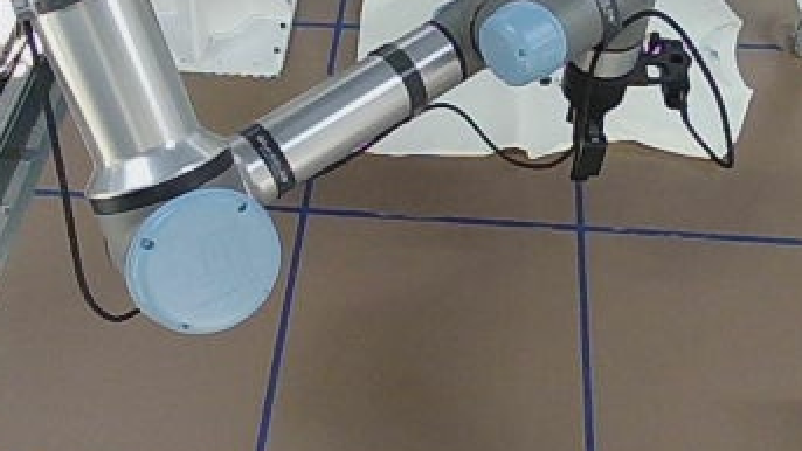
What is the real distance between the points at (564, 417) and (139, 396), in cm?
53.3
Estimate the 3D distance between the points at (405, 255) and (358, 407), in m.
0.235
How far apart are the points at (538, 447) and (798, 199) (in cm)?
55.9
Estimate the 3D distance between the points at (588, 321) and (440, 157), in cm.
34.2
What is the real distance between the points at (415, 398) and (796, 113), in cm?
77.2
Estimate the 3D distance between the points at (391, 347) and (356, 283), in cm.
11.2
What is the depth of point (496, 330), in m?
1.142
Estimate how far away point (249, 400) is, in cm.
108.4
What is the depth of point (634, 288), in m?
1.182
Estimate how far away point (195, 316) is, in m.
0.655
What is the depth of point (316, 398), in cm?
108.6
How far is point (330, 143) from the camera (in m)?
0.848
